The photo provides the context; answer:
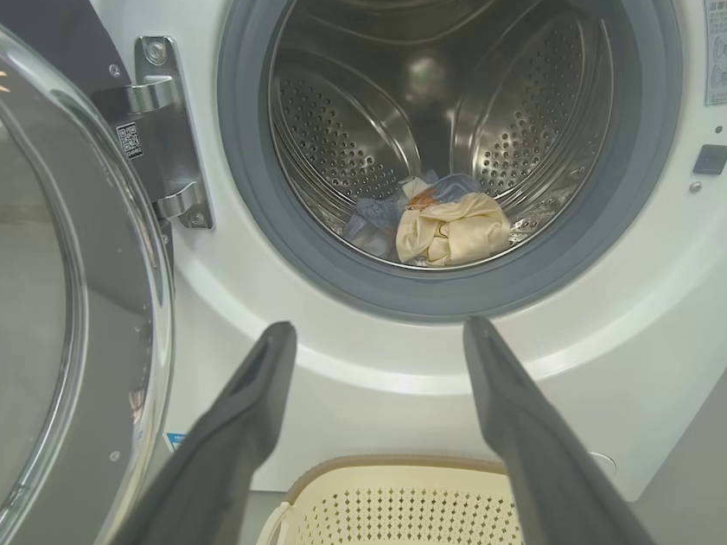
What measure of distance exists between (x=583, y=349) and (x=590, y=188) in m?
0.146

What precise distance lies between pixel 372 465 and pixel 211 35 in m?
0.404

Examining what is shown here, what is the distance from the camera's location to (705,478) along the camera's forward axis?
0.531m

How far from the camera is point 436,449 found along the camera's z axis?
455 millimetres

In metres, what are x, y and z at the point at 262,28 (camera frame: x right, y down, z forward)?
(-0.062, -0.149, 0.256)

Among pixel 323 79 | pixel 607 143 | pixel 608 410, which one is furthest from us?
pixel 323 79

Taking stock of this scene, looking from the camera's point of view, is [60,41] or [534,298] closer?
[60,41]

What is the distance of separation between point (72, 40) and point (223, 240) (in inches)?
6.75

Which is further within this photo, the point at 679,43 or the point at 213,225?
the point at 213,225

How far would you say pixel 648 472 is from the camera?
0.457m

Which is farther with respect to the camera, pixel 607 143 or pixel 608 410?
pixel 608 410

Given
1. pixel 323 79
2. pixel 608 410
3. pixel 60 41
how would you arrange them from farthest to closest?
pixel 323 79
pixel 608 410
pixel 60 41

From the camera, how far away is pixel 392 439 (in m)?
0.451

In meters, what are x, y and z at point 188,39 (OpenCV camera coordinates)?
(-0.108, -0.145, 0.262)

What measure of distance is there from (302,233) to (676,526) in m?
0.558

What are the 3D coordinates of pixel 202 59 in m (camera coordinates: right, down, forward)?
(-0.102, -0.136, 0.268)

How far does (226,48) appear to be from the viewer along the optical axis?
0.861ft

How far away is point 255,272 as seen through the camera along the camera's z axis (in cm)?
36.5

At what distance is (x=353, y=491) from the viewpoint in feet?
1.497

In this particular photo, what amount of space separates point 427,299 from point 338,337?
0.090 metres

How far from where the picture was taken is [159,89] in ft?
0.874

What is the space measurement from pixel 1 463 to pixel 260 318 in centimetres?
20.2

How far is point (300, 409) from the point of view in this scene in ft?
1.430
